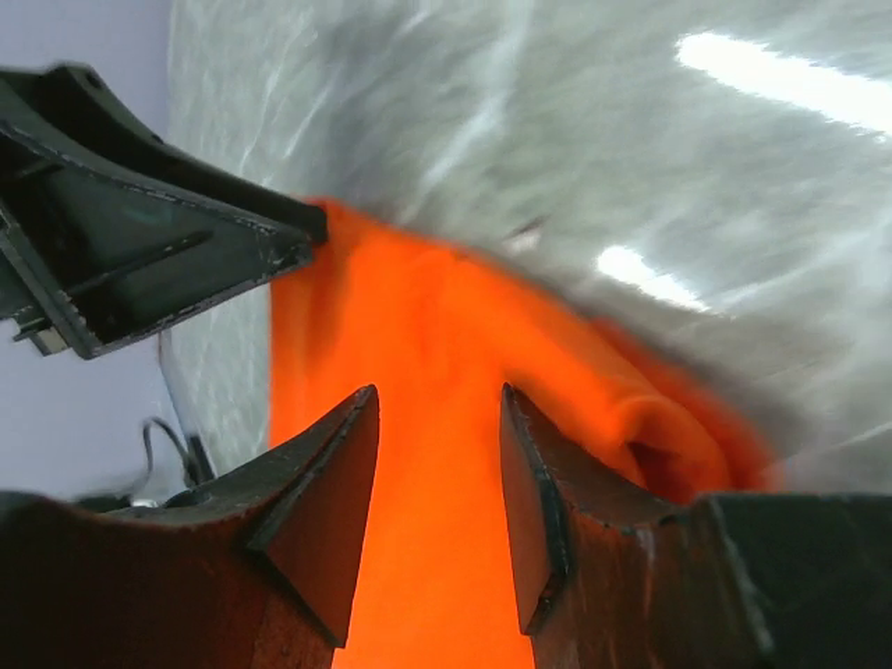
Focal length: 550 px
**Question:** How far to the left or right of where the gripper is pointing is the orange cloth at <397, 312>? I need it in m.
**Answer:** left by 0.017 metres

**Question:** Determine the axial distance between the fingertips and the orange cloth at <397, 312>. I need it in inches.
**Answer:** 2.1 inches

